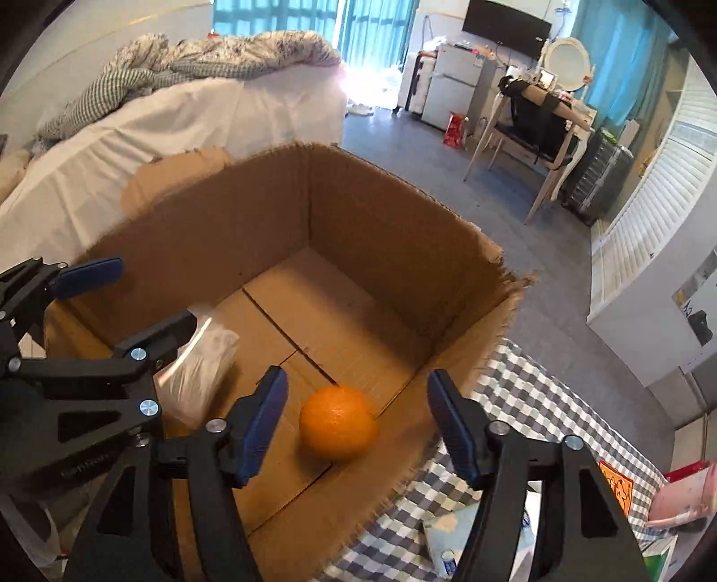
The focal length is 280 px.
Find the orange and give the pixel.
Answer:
[339,423]

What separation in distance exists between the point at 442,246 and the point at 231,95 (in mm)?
1047

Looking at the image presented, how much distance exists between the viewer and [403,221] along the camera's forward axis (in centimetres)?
23.3

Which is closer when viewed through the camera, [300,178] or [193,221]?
[193,221]

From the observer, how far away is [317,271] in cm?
33.8

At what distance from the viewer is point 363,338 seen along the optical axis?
29.0cm

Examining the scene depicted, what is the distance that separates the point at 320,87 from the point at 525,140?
105.1 cm

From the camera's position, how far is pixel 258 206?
0.853ft

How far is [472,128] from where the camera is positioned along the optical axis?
1863 mm

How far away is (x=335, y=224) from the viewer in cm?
29.5

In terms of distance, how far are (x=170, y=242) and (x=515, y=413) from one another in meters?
0.361

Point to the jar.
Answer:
[197, 372]

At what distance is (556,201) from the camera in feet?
5.383

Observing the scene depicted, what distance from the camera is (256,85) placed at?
784mm

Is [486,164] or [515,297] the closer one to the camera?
[515,297]

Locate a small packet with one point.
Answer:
(444,546)

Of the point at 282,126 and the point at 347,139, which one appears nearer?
the point at 282,126

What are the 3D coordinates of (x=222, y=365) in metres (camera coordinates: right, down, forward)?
(-0.108, 0.051, 0.199)

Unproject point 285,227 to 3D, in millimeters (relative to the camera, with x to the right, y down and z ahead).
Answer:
(-85, -85, 307)

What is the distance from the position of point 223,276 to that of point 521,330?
40.41 inches

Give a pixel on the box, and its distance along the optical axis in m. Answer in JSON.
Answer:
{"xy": [403, 233], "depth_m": 0.239}

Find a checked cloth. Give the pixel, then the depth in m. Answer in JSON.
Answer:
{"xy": [529, 403], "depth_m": 0.230}
